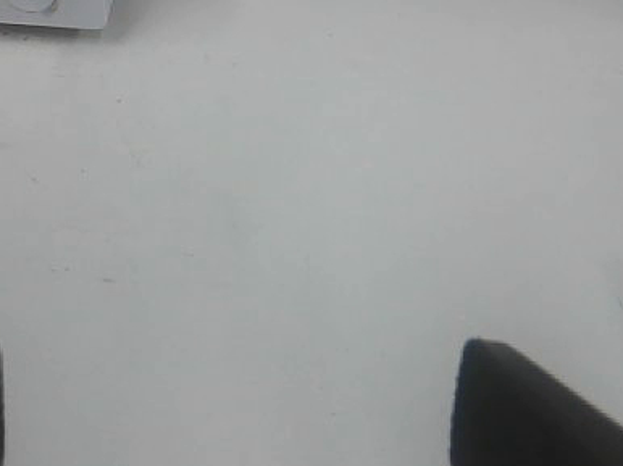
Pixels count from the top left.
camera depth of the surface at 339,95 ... 51.1 centimetres
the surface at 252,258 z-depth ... 42.7 centimetres
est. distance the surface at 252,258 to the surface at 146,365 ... 8.1 centimetres
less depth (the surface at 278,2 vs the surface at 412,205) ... the surface at 412,205
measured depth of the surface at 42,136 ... 46.4 centimetres
